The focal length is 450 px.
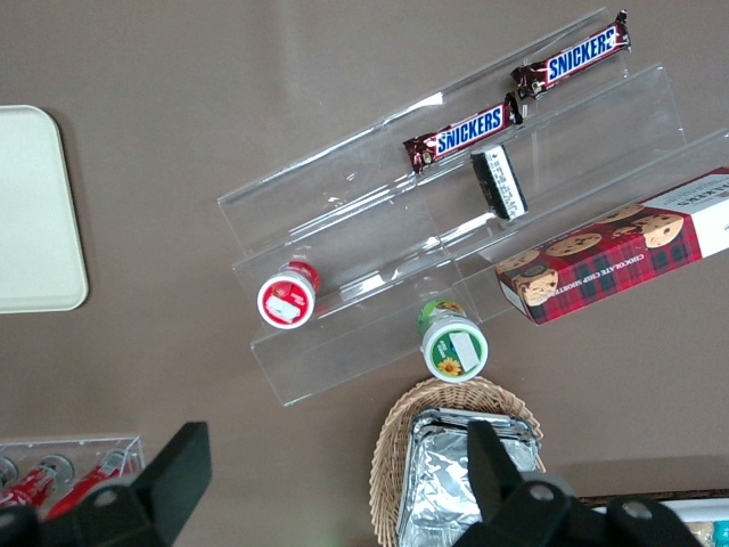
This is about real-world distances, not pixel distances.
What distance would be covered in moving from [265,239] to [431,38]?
12.25 inches

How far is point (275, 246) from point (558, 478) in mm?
487

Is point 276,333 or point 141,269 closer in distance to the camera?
point 276,333

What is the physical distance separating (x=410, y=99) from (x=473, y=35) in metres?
0.099

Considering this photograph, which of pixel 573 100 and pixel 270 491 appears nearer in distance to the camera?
pixel 573 100

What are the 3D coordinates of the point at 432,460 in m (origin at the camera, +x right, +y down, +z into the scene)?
(0.076, 0.238, 0.564)

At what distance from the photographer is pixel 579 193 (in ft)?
1.837

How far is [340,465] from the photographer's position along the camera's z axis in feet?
2.145

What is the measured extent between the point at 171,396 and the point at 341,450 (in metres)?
0.250

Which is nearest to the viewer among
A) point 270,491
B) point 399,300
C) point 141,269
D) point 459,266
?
point 399,300

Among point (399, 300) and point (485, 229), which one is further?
point (485, 229)

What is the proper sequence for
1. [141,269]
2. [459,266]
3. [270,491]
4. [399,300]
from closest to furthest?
[399,300]
[459,266]
[141,269]
[270,491]

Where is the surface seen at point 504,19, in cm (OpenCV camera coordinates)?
(15.3, -28.8, 52.4)

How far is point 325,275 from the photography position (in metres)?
0.583

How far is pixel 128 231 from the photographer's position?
1.901 feet

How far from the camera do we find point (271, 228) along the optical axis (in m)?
0.570

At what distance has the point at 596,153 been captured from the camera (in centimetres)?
55.5

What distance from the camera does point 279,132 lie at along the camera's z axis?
550 millimetres

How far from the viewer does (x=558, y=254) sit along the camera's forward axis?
0.402 m

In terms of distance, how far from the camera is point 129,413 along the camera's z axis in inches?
25.33

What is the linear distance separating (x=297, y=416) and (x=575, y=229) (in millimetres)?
438

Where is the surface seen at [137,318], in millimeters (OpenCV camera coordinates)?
(-313, 65, 606)

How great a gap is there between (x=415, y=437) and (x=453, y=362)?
0.238m
